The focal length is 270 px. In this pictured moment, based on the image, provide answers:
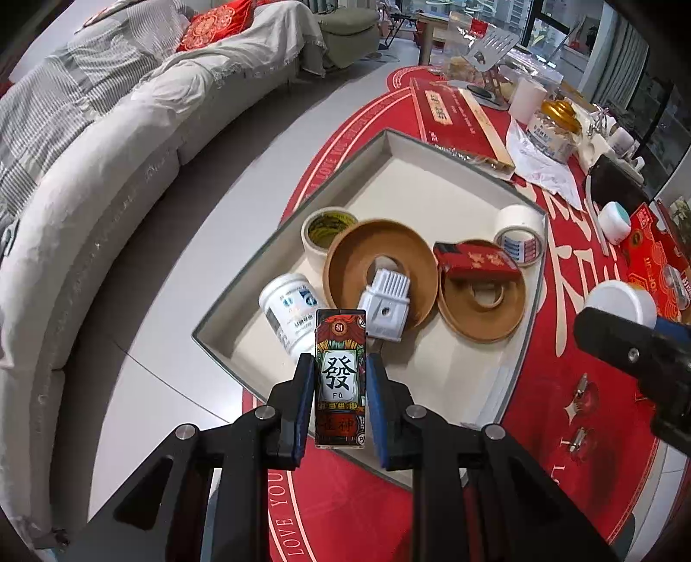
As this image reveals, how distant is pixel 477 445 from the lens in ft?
0.203

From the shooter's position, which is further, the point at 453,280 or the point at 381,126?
the point at 381,126

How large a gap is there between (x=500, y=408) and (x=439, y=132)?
1.029 ft

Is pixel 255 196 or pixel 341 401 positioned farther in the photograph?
pixel 255 196

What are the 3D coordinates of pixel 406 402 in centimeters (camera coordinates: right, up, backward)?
(2.3, -3.6, -8.2)

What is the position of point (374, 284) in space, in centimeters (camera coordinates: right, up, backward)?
(2.1, 0.7, -16.0)

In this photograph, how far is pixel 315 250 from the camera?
0.617 ft

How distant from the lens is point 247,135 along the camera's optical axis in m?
0.986

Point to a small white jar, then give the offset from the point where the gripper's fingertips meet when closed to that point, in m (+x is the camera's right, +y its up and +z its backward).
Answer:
(290, 311), offset (-0.029, 0.025, -0.028)

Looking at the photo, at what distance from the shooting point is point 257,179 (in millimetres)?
865

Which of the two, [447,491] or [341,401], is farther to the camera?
[341,401]

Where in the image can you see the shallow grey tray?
(242, 294)

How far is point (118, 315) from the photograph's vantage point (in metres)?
0.649

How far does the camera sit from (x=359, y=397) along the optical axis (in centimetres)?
11.0

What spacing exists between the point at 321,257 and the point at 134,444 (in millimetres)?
795

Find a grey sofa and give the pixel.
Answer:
[108, 173]

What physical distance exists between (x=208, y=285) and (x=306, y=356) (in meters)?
0.684

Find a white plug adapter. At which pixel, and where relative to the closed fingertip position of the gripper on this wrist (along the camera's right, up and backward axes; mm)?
(387, 307), offset (29, 27, -29)

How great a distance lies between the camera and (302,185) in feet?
0.862

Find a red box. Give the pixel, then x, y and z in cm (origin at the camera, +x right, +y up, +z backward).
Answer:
[475, 260], at (9.6, 2.5, -16.8)

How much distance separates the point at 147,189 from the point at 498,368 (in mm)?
874

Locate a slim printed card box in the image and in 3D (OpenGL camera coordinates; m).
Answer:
(340, 376), at (0.001, -0.036, -0.113)

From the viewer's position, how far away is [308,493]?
0.149 metres
